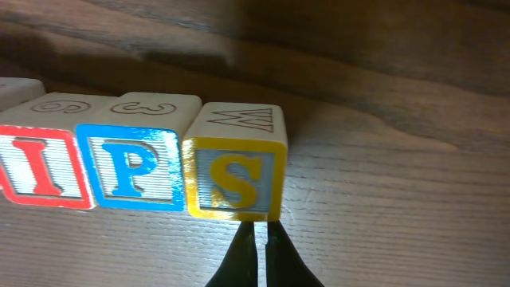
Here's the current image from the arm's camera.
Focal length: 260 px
Input: What gripper opening do I need for the block at (234, 142), in millimetres? Digits only.
Output: 29
Input: depth from camera for the block at (234, 142)
(in millimetres) Digits only.
Output: 72
